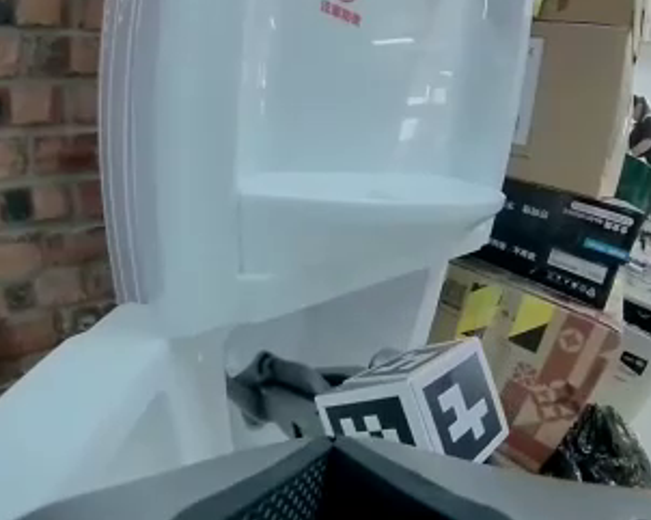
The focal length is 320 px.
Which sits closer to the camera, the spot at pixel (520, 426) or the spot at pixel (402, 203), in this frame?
the spot at pixel (402, 203)
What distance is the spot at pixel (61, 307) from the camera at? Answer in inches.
15.2 inches
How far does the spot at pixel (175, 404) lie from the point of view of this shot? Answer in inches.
5.2 inches
